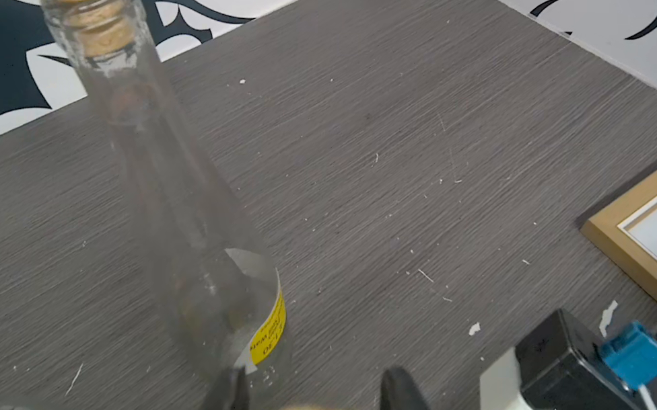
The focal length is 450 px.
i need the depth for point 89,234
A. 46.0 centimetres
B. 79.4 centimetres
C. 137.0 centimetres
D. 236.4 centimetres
A
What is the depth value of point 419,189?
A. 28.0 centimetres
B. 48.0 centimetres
B
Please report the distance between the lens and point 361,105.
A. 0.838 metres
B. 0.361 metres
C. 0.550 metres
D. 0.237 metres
C
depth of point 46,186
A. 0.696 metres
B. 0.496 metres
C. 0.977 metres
B
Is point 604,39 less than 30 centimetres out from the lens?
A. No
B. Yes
A
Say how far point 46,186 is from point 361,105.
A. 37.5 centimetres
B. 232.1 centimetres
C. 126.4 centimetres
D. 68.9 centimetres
A
